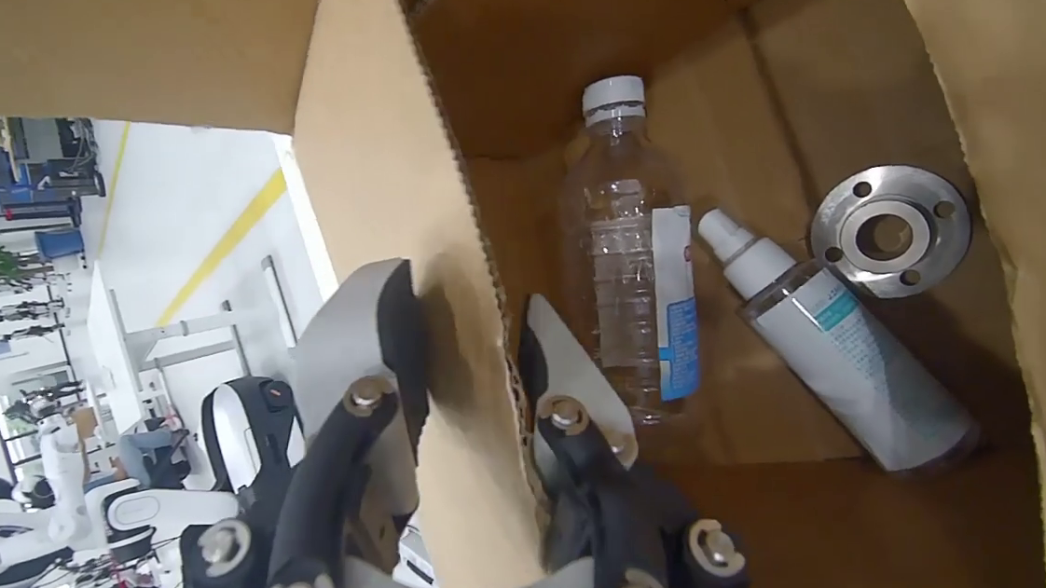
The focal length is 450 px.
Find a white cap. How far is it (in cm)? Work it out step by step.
Position in the image: (752, 261)
Edge pixels: (713, 209), (772, 283)
Apparent size = sqrt((772 - 713)^2 + (283 - 209)^2) = 95 px
Physical size: about 4.3 cm
Depth = focal length * physical size / apparent size = 450 * 4.3 / 95 = 20.4 cm
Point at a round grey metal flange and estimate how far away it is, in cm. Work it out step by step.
Position in the image: (893, 227)
Edge pixels: (859, 284), (927, 172)
Apparent size = sqrt((927 - 859)^2 + (284 - 172)^2) = 131 px
Physical size: about 4.8 cm
Depth = focal length * physical size / apparent size = 450 * 4.8 / 131 = 16.5 cm
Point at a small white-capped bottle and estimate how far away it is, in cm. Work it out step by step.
Position in the image: (901, 415)
Edge pixels: (709, 212), (944, 460)
Apparent size = sqrt((944 - 709)^2 + (460 - 212)^2) = 342 px
Physical size: about 13.9 cm
Depth = focal length * physical size / apparent size = 450 * 13.9 / 342 = 18.3 cm
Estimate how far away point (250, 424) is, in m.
1.871
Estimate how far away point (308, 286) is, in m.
1.913
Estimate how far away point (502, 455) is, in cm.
12.0
